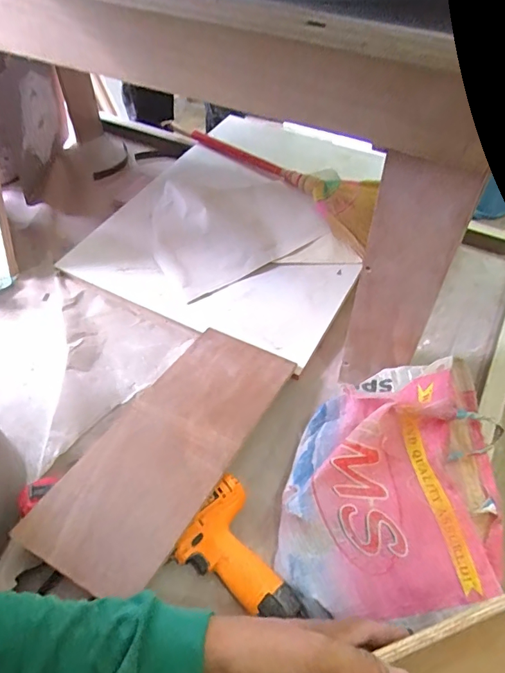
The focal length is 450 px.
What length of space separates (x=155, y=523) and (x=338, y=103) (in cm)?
52.5

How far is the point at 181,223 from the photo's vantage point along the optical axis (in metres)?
1.002

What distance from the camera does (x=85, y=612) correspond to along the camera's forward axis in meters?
0.350

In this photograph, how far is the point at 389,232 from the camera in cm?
54.8

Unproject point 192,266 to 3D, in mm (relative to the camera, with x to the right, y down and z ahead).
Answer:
(-127, -148, 952)

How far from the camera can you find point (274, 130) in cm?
130.8

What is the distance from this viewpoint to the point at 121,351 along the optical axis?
0.827m

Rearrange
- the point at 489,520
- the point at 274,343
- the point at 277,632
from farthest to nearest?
the point at 274,343
the point at 489,520
the point at 277,632

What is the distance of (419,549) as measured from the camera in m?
0.541

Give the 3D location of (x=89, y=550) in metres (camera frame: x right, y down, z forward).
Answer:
(-0.195, 0.256, 0.538)

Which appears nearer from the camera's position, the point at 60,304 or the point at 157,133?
the point at 60,304

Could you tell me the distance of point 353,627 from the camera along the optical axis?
1.245 feet

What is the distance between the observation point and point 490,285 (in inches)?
39.42

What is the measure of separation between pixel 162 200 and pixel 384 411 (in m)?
0.714

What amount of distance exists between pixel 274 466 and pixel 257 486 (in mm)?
44

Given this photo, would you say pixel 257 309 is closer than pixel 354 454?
No

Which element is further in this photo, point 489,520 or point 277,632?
point 489,520

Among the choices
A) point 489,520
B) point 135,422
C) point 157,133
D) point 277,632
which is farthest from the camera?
point 157,133

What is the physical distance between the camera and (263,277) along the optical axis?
94.3cm

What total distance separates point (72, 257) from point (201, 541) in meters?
0.695

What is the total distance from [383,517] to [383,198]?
391 mm

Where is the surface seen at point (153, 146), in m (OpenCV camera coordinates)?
(-0.307, -0.588, 1.392)

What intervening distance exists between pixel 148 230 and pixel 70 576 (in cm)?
70.8
